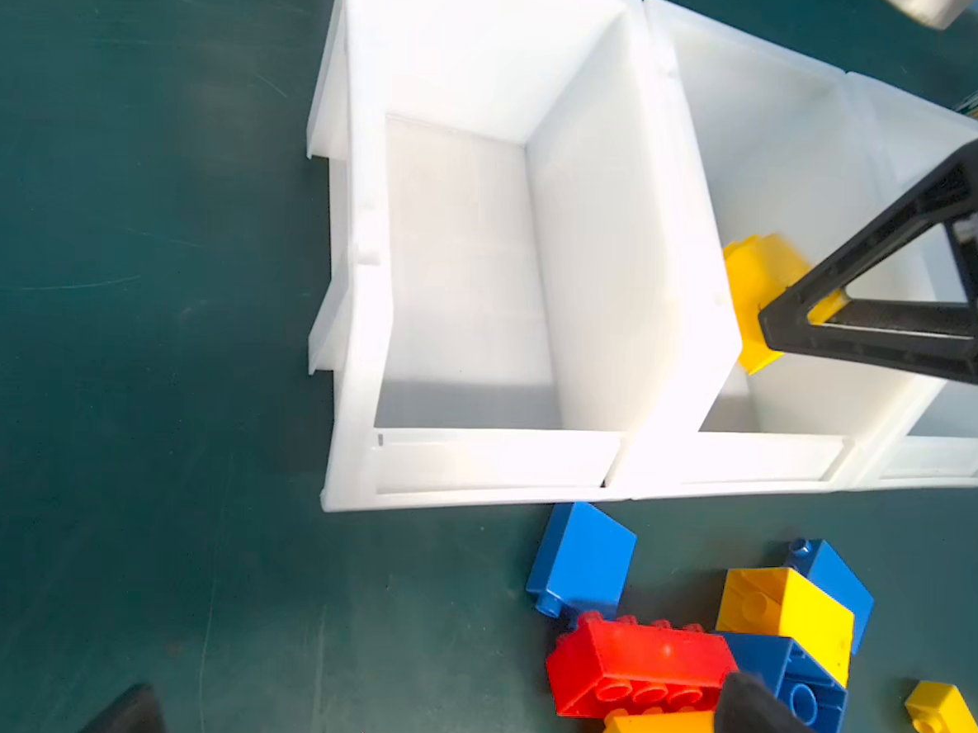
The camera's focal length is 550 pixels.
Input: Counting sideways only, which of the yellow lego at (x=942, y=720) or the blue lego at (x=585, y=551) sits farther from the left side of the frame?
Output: the yellow lego
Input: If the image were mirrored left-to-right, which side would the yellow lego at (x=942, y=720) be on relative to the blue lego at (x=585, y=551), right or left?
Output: left
